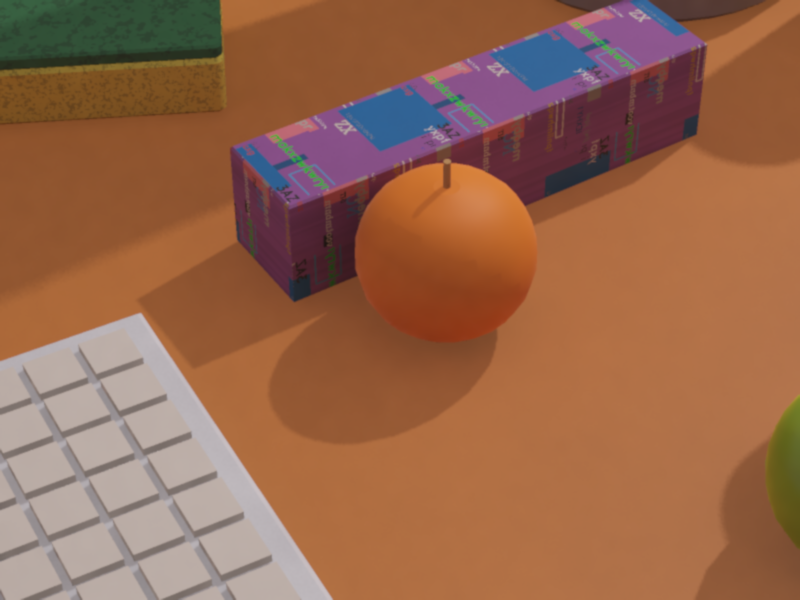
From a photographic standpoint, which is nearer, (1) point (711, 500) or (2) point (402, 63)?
(1) point (711, 500)

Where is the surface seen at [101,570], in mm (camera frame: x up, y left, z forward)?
(-78, 86, 557)

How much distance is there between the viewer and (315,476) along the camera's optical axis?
606 mm

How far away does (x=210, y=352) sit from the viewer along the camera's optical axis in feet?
2.129

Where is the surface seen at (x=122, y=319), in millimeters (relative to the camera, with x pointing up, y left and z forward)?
(-6, 91, 641)

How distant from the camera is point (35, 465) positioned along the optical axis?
58.7 cm

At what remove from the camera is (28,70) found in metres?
0.730

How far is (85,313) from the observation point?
2.179ft

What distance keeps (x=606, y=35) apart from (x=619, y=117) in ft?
0.105

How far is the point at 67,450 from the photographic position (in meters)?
0.595

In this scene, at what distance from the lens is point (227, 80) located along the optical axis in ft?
2.519

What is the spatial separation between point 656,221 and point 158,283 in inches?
7.06

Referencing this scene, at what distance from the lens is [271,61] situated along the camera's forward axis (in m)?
0.778

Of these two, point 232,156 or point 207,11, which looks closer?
point 232,156

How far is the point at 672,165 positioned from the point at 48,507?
0.278 meters

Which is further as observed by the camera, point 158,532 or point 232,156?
point 232,156

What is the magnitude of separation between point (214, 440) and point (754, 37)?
0.315m

